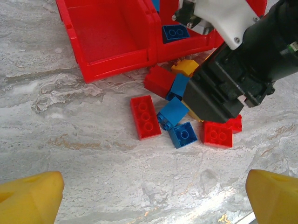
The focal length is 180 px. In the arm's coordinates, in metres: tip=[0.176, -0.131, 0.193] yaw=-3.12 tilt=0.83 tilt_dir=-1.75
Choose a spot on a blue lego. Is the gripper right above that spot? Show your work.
Blue lego: pixel (174, 32)
Spot straight below the gripper: (125, 181)
Offset right in the picture ~ 0.074 m
Offset up in the picture ~ 0.257 m
Picture right, in the arm's axes = (cos(yaw), sin(yaw)) = (cos(-3.12), sin(-3.12)) = (-1.000, -0.022)
Picture up, in the arm's axes = (-sin(yaw), cos(yaw)) = (0.022, -1.000)
Move = offset right * picture right + offset up * picture up = 0.074 * (-1.000, -0.022) + 0.257 * (0.022, -1.000) = (-0.068, -0.259) m
Goal = tip + move = (0.176, -0.131) + (-0.068, -0.259) = (0.108, -0.390) m
Distance to move = sqrt((-0.068)**2 + (-0.259)**2) = 0.268 m
Lined up (within 0.02 m)? 0.268 >= 0.02, so no
